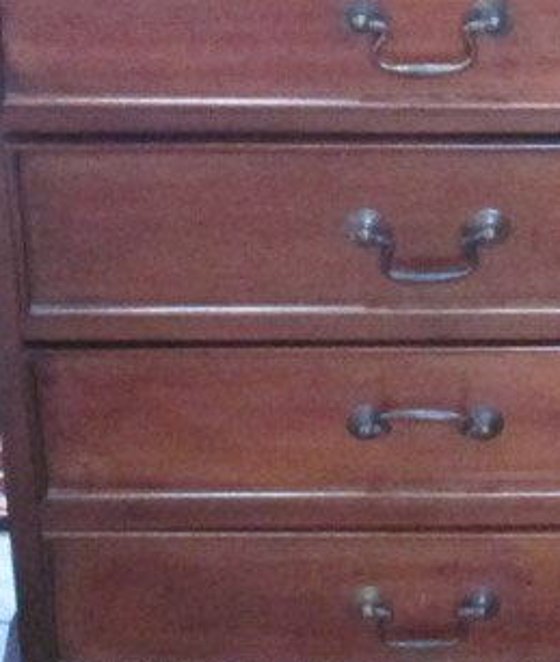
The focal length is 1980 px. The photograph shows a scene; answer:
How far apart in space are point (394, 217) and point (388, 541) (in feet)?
0.69

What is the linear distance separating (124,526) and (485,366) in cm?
24

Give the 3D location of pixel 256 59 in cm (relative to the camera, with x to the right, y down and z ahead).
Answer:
(-1, -14, 104)

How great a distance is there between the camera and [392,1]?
1020 mm

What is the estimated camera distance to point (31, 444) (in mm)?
1149

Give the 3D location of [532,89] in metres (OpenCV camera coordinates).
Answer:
(0.13, -0.13, 1.04)

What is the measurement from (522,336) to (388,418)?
0.09 m

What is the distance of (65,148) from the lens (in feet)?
3.50

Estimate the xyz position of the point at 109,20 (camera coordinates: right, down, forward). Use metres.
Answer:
(-0.09, -0.16, 1.03)

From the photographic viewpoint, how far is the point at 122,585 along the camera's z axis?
1194 mm

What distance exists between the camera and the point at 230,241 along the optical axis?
109cm

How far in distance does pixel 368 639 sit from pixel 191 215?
0.30 meters

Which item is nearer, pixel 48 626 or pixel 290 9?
pixel 290 9

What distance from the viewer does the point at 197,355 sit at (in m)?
1.12

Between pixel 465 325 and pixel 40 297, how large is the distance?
238 mm

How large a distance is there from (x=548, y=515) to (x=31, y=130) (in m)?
0.38

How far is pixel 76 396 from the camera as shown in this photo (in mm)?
1140

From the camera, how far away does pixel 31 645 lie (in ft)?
3.99

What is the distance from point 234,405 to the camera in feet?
3.74
